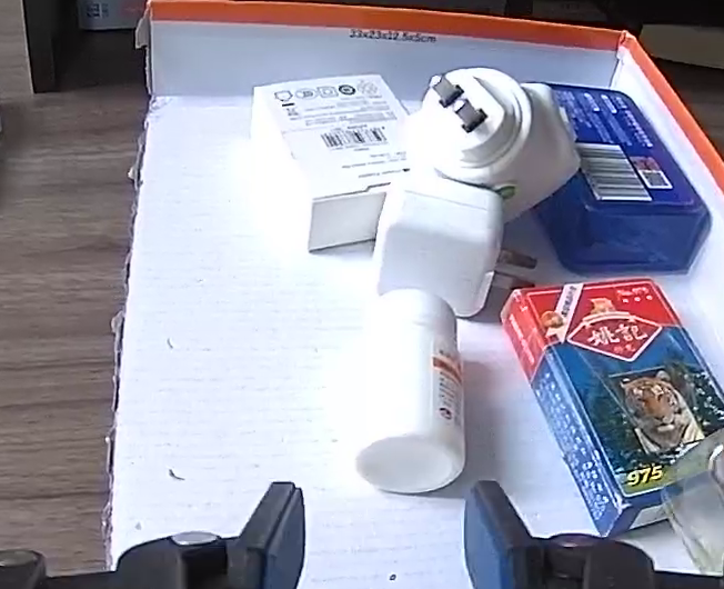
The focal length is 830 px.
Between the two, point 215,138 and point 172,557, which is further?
point 215,138

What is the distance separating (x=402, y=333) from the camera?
24.8 centimetres

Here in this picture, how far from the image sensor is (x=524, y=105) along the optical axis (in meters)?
0.274

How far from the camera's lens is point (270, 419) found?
258mm

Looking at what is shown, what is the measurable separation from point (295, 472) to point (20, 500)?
0.084m

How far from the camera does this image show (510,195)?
28.9 centimetres

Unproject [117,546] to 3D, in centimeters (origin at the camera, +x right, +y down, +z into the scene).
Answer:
(-7.0, 7.1, 22.1)

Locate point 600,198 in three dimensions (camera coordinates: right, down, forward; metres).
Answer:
(0.090, -0.037, 0.305)

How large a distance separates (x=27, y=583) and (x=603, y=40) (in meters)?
0.368

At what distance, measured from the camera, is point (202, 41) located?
1.175 feet

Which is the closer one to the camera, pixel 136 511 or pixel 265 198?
pixel 136 511

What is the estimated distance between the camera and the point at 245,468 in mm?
245

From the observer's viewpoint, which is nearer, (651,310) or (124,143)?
(651,310)

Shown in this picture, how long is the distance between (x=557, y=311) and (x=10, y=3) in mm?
362

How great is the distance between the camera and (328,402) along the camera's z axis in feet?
0.870

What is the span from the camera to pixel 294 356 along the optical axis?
27.7 cm

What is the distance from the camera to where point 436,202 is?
27.6 centimetres

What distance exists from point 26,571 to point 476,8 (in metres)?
0.422

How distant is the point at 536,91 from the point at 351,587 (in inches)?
7.16

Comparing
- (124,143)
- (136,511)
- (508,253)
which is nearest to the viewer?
(136,511)

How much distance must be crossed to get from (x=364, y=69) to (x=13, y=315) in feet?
0.645

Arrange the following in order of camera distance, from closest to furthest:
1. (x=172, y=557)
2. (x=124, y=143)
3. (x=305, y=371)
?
(x=172, y=557) < (x=305, y=371) < (x=124, y=143)

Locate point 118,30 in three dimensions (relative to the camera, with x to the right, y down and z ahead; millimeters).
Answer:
(-132, -143, 420)
